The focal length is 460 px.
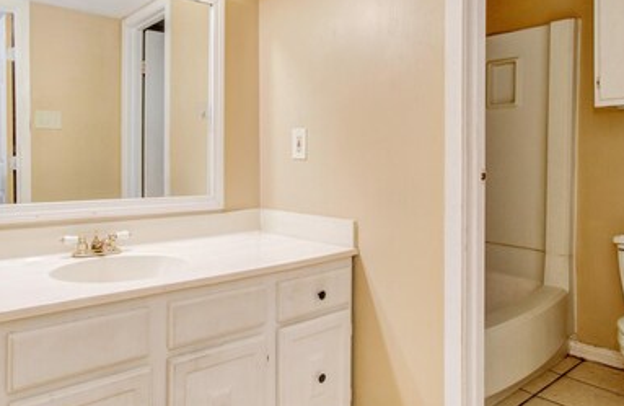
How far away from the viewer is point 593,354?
2.72 metres

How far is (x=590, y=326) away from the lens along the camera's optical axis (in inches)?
107

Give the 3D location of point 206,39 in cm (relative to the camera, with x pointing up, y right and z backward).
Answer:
(71, -46, -191)

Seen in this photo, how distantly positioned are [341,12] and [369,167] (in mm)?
608

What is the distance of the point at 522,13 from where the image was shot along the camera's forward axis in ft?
9.03

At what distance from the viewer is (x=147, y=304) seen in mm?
1206

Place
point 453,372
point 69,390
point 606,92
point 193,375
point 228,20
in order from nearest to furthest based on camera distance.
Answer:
point 69,390
point 193,375
point 453,372
point 228,20
point 606,92

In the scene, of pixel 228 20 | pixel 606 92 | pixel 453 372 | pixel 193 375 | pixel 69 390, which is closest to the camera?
pixel 69 390

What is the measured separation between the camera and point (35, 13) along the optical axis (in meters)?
1.44

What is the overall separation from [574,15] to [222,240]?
218 cm

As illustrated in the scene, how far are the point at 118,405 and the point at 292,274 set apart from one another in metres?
0.65

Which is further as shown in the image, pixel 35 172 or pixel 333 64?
pixel 333 64

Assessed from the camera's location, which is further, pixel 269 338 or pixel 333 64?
pixel 333 64

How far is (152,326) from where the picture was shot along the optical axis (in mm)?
1222

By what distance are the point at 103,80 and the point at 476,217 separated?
1381 mm

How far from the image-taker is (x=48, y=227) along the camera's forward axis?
149 cm

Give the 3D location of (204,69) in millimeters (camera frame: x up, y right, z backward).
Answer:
(581, -470, -1921)

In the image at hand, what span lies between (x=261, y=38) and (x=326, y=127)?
23.1 inches

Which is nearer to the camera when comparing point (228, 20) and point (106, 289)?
point (106, 289)

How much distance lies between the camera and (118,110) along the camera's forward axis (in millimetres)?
1674

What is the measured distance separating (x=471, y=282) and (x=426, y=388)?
40cm

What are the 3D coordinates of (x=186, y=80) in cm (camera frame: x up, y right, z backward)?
(52, -54, -187)

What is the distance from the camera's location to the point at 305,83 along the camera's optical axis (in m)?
1.91
